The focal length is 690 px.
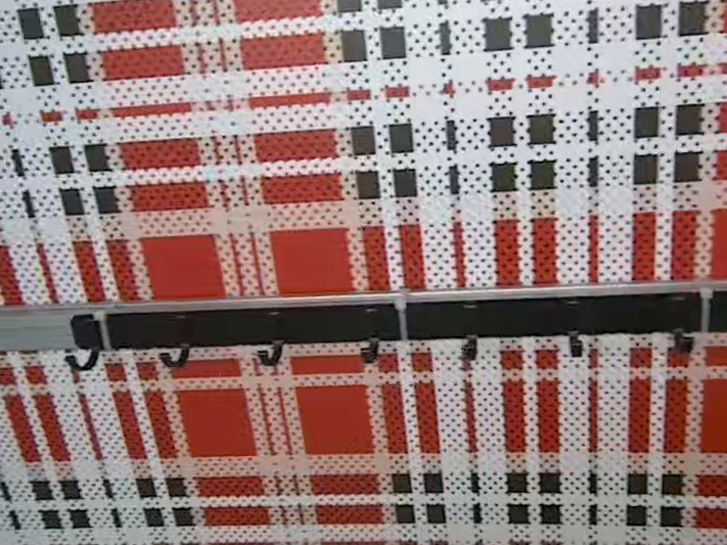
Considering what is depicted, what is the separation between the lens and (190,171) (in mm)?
587

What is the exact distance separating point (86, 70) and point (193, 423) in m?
0.31

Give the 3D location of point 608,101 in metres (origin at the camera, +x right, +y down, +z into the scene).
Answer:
(0.188, -0.121, 0.499)

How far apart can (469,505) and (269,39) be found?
1.414 feet

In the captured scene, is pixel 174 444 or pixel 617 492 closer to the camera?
pixel 617 492

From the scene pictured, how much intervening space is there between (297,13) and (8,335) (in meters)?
0.37

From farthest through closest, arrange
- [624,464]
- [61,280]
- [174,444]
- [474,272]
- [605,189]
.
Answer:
1. [174,444]
2. [61,280]
3. [624,464]
4. [474,272]
5. [605,189]

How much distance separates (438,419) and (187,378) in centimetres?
23.5

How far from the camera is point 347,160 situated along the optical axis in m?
0.56

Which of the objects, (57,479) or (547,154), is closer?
(547,154)

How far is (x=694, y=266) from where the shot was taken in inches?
20.61

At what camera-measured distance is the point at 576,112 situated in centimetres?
50.6

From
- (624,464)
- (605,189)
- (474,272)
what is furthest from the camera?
(624,464)

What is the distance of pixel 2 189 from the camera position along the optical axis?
2.053 feet

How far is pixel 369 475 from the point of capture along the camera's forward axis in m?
0.66

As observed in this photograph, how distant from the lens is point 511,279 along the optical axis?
0.56 m

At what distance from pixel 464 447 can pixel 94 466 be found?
0.37m

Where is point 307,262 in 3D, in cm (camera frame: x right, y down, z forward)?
(-4.3, -0.9, 59.3)

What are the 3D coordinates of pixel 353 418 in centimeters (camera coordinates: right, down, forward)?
(-0.5, 12.6, 64.4)

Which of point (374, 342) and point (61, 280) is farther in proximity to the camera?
point (61, 280)

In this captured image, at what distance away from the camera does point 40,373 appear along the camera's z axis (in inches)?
27.11

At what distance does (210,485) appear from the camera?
0.70m

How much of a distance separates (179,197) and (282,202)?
88 millimetres
